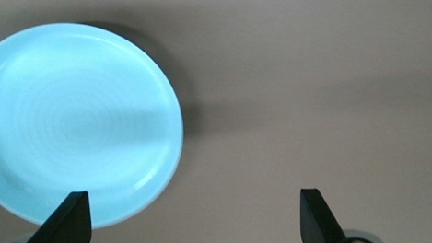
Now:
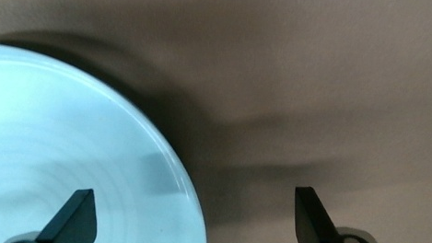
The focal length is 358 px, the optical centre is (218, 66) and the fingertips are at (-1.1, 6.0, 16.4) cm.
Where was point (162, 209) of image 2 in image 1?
[155, 145]
